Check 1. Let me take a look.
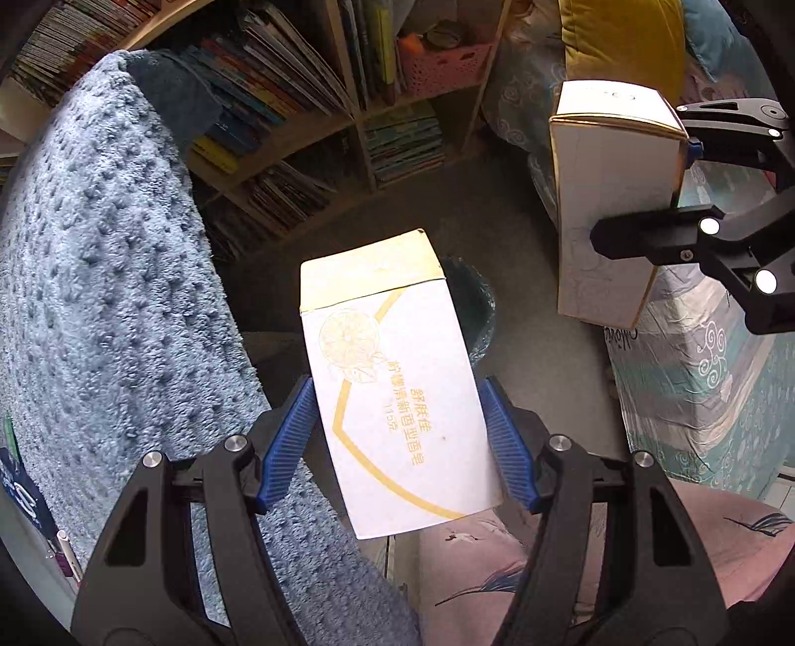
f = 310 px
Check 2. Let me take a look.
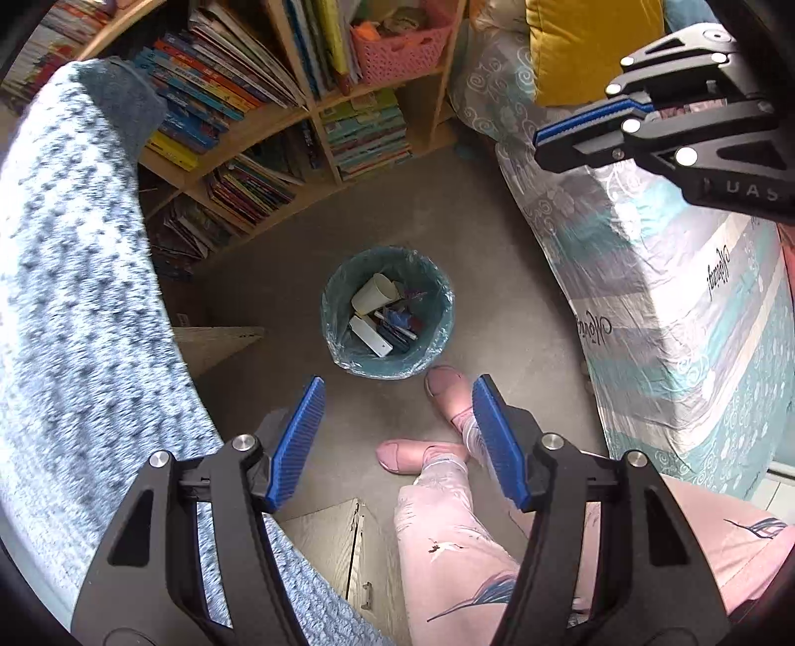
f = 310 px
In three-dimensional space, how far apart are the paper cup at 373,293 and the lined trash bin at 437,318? 0.172 m.
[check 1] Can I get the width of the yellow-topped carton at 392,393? 0.059 m.
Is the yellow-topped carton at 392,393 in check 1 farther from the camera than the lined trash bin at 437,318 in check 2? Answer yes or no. No.
